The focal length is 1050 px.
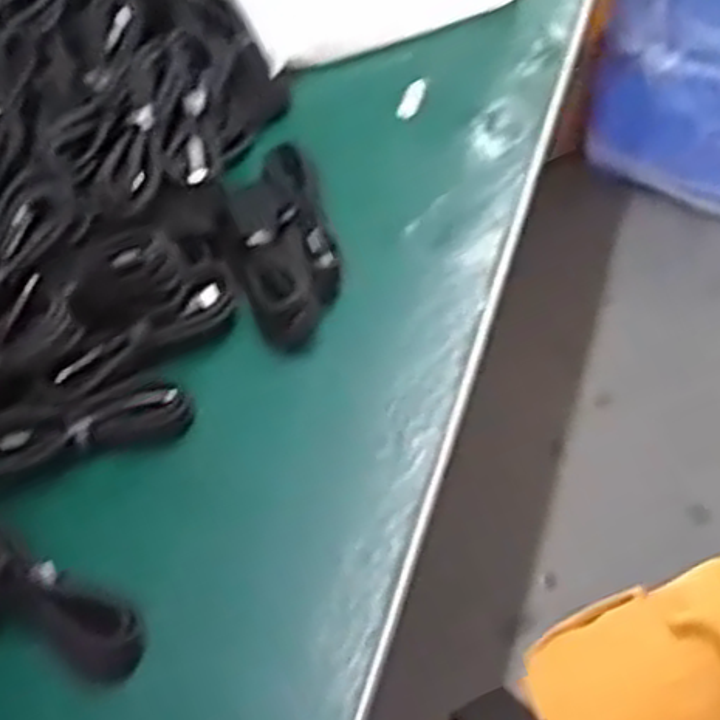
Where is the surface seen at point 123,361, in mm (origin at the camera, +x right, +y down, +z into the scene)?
(-122, 1, 539)

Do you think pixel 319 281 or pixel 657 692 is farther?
pixel 319 281

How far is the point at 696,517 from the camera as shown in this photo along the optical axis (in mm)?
1298

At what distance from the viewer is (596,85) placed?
1.491m

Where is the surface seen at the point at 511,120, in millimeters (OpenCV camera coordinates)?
(92, -146, 645)

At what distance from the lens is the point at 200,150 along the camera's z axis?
22.90 inches

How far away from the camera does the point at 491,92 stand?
65.9 centimetres

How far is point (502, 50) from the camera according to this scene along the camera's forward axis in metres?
0.676

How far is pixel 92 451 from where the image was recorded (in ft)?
1.703

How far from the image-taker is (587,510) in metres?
1.296

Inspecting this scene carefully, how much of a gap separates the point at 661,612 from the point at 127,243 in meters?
0.330

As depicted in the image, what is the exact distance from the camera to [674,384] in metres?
1.399

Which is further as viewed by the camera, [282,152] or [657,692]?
[282,152]

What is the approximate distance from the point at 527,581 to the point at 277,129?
0.753 meters

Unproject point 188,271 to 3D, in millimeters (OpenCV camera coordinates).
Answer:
(-89, -45, 546)

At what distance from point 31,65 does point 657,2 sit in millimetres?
1127

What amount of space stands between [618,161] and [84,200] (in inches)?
44.87

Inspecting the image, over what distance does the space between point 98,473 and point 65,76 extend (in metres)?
0.235

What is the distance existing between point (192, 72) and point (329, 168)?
96 mm

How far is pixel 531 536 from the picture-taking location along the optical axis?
49.34 inches
